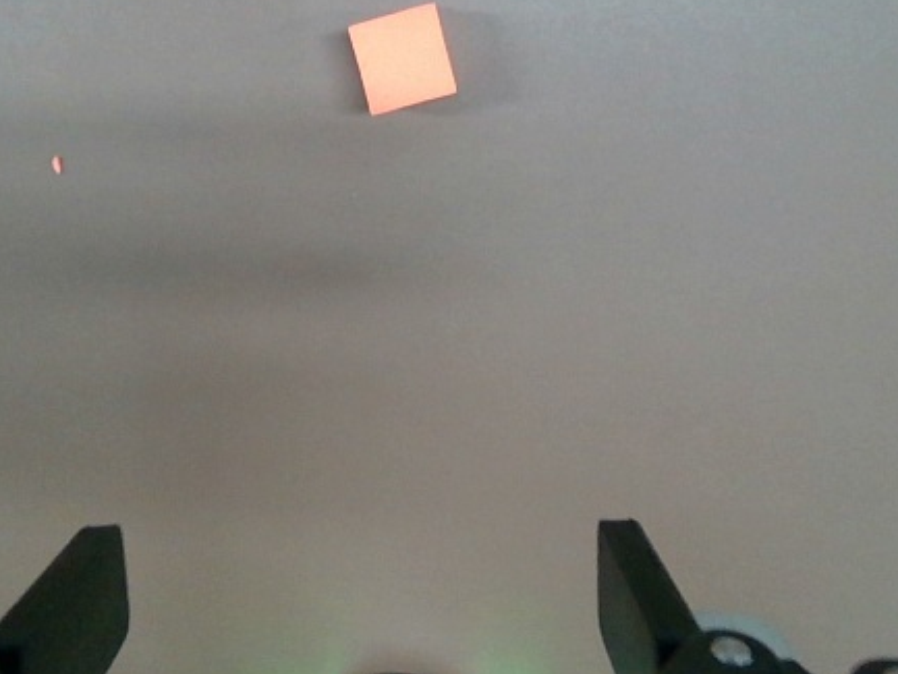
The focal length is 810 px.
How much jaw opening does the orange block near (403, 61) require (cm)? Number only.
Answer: 6.0
